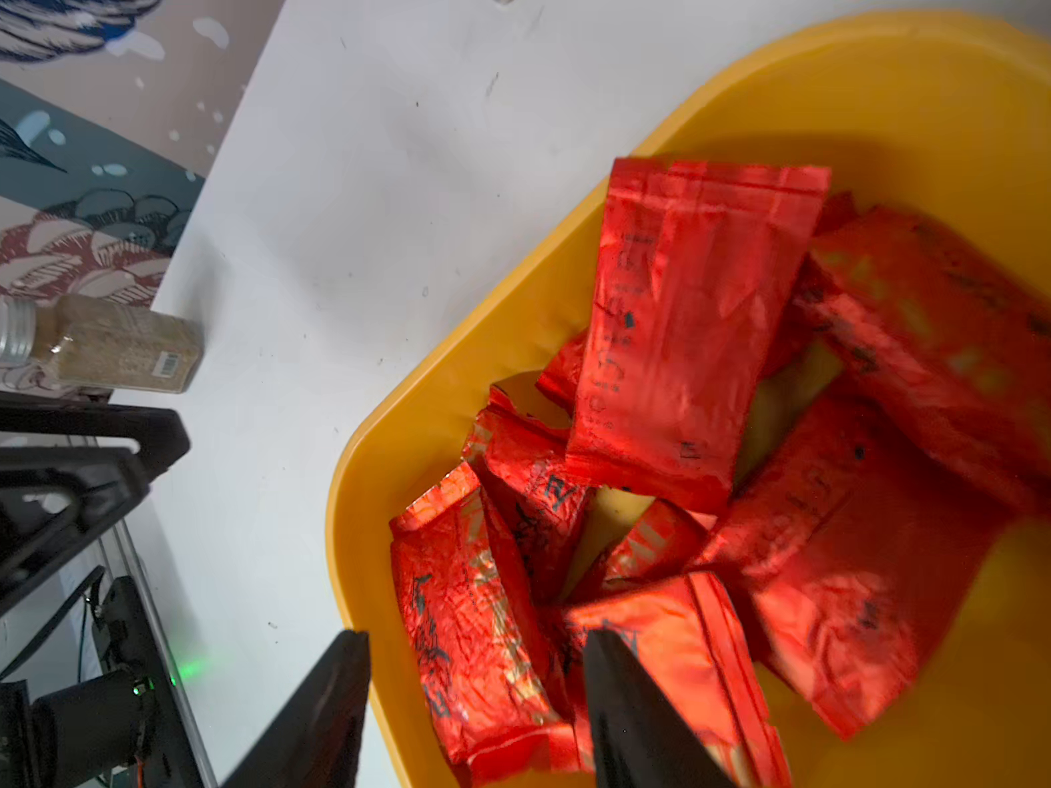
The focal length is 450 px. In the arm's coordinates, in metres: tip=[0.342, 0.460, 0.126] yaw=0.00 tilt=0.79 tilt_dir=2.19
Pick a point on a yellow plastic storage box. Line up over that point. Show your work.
Yellow plastic storage box: at (953, 121)
Spot straight below the gripper: (594, 571)
Offset right in the image ~ 0.102 m
Offset up in the image ~ 0.115 m
Image right, in the arm's axes = (cos(yaw), sin(yaw)) = (cos(0.00), sin(0.00)) = (1.000, 0.000)
Image up, in the arm's axes = (-sin(yaw), cos(yaw)) = (0.000, 1.000)
Move = offset right * image right + offset up * image up = 0.102 * (1.000, 0.000) + 0.115 * (0.000, 1.000) = (0.102, 0.115) m
Goal = tip + move = (0.342, 0.460) + (0.102, 0.115) = (0.444, 0.575) m
Distance to move = sqrt(0.102**2 + 0.115**2) = 0.154 m
Lined up before moving (within 0.02 m)? 0.154 >= 0.02, so no
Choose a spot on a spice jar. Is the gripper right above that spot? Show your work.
Spice jar: at (99, 343)
Spot straight below the gripper: (594, 571)
Offset right in the image ~ -0.336 m
Offset up in the image ~ 0.116 m
Image right, in the arm's axes = (cos(yaw), sin(yaw)) = (cos(0.00), sin(0.00)) = (1.000, 0.000)
Image up, in the arm's axes = (-sin(yaw), cos(yaw)) = (0.000, 1.000)
Move = offset right * image right + offset up * image up = -0.336 * (1.000, 0.000) + 0.116 * (0.000, 1.000) = (-0.336, 0.116) m
Goal = tip + move = (0.342, 0.460) + (-0.336, 0.116) = (0.006, 0.576) m
Distance to move = sqrt((-0.336)**2 + 0.116**2) = 0.355 m
Lined up (within 0.02 m)? 0.355 >= 0.02, so no
